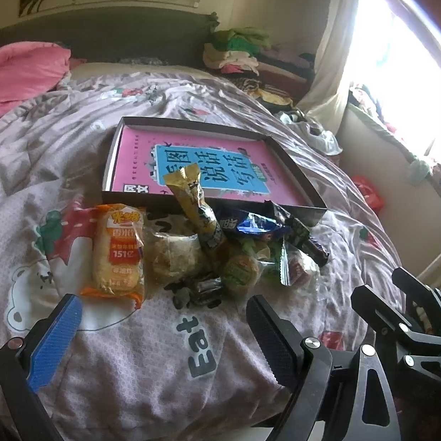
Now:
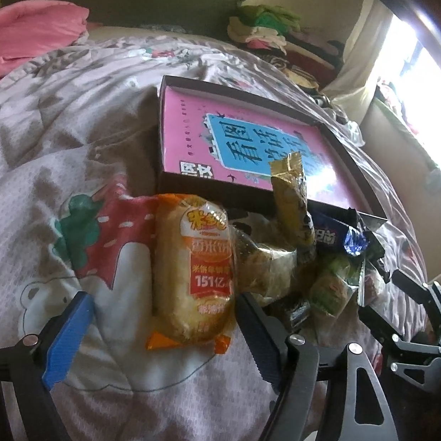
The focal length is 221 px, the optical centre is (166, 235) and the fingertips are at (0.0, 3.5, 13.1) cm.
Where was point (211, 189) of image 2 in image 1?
[141, 201]
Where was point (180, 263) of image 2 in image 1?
[104, 244]
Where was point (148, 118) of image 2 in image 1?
[105, 155]
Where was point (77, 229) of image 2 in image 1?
[49, 231]
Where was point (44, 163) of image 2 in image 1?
[31, 191]
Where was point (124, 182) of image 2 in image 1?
[80, 200]
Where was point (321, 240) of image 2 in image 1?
[226, 227]
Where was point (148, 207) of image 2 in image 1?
[92, 214]
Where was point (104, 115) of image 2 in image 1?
[74, 154]
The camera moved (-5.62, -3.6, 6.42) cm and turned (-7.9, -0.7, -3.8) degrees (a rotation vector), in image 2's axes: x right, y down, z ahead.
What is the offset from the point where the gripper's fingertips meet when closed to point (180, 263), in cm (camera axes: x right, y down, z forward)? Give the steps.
Match in image 1: (104, 244)
Lens distortion: small
With the camera's turn undone = (104, 244) rotated by (7.9, 0.7, 3.8) degrees = (107, 209)
Disparity in x = 107 - 180 = -73 px
Pixels from centre = 107 - 166 = -59 px
Depth = (focal length * move right - pixels from centre * move ahead) / disparity = (221 * (-5.62) - (-59) * 6.42) / (-73) = (-1242.02 - (-378.78)) / (-73) = -863.24 / (-73) = 11.8 cm
Right of the camera = (x - centre x) * depth / focal length = (180 - 166) * 11.8 / 221 = 0.7 cm
Down from the camera = (y - centre y) * depth / focal length = (263 - 235) * 11.8 / 221 = 1.5 cm
From the fingertips = (right, down, depth) - fingertips = (0.7, 1.5, 11.8) - (0.0, 3.5, 13.1) = (0.7, -2.0, -1.3) cm
Between the fingers? no
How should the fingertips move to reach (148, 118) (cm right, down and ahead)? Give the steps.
Match in image 1: (105, 155)
Lens distortion: too large to triangulate
Estimated depth ≈ 21.0 cm
Right of the camera ≈ -1.8 cm
Down from the camera ≈ -12.4 cm
From the fingertips = (right, down, depth) - fingertips = (-1.8, -12.4, 21.0) - (0.0, 3.5, 13.1) = (-1.8, -15.9, 7.9) cm
Between the fingers? no
